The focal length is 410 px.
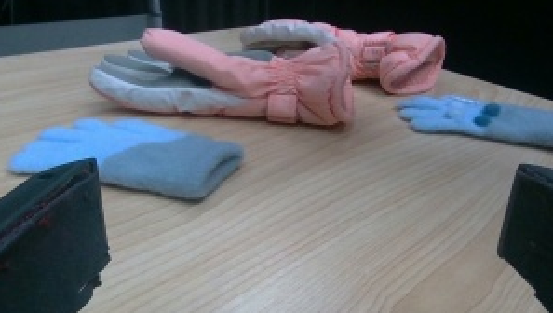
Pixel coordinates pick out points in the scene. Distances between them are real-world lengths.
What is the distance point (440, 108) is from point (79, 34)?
63.05 inches

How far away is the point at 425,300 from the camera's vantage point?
17.2 centimetres

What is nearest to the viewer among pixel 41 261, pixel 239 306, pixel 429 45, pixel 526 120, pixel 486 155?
pixel 41 261

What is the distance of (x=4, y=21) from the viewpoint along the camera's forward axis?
151.7cm

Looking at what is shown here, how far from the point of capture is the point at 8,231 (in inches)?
2.42

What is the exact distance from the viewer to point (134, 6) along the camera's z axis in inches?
69.97

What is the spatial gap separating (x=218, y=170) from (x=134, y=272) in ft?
0.26

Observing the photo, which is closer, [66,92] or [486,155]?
[486,155]

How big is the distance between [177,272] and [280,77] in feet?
0.59

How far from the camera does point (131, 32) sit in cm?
171.7

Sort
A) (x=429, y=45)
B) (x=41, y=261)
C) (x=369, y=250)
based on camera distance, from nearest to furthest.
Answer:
(x=41, y=261) → (x=369, y=250) → (x=429, y=45)

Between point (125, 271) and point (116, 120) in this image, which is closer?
point (125, 271)

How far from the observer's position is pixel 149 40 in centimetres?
30.3

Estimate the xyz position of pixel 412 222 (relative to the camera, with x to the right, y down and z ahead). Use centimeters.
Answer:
(7.3, 3.6, 22.0)

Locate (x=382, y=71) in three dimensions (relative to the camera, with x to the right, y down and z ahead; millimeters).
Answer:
(99, -80, 385)

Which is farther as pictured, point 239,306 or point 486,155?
point 486,155

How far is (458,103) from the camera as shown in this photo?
361mm

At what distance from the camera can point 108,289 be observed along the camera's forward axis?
165mm

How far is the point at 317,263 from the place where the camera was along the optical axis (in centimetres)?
18.7

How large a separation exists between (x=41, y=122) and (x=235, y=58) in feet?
0.50

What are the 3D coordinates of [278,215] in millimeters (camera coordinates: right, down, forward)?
(1, 32, 218)

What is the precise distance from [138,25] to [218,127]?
1613mm

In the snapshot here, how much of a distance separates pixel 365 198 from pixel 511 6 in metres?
0.64
